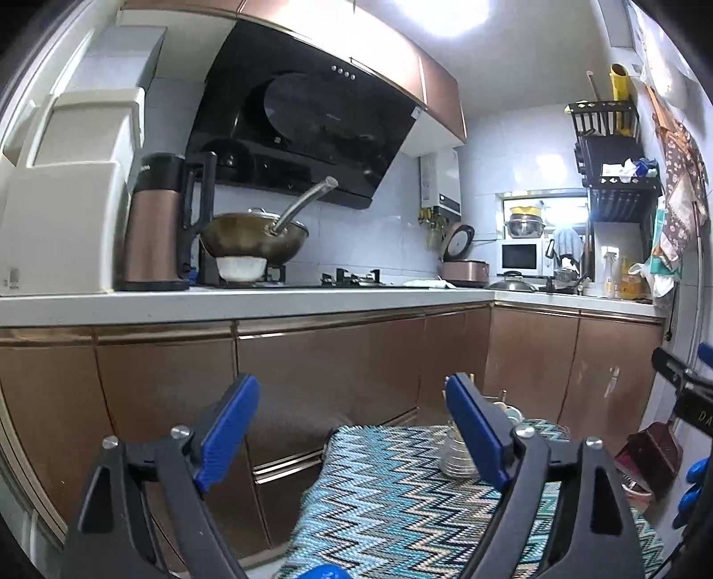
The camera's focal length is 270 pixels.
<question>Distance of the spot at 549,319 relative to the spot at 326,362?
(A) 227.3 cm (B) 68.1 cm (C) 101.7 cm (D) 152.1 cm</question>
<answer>C</answer>
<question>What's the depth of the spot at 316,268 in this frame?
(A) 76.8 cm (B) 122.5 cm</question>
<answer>B</answer>
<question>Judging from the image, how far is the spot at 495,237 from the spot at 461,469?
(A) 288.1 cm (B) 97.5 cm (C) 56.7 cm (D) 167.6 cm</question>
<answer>D</answer>
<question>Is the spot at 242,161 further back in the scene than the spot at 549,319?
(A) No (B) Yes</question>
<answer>A</answer>
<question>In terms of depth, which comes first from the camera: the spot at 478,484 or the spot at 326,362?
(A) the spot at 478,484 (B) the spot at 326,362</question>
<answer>A</answer>
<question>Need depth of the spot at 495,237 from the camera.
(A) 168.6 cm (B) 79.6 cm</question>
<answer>A</answer>
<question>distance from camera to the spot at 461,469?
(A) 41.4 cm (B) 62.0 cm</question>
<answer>A</answer>
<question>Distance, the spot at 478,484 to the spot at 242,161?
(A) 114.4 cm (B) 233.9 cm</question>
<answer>A</answer>
